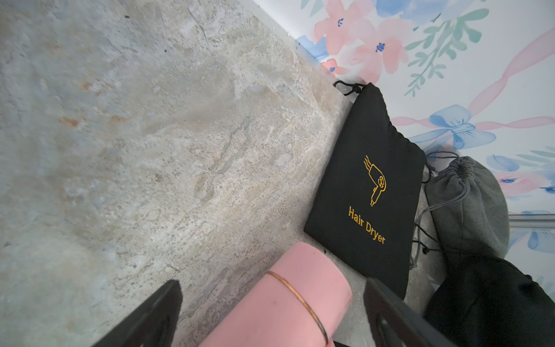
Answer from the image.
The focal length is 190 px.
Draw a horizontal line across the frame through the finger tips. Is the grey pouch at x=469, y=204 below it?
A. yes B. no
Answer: B
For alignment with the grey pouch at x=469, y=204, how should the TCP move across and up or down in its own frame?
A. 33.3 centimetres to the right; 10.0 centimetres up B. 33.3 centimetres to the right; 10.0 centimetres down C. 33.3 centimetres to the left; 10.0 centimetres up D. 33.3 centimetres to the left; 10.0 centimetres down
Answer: B
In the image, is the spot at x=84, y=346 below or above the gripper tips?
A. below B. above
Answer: A
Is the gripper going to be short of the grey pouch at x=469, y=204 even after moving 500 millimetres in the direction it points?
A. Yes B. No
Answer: B
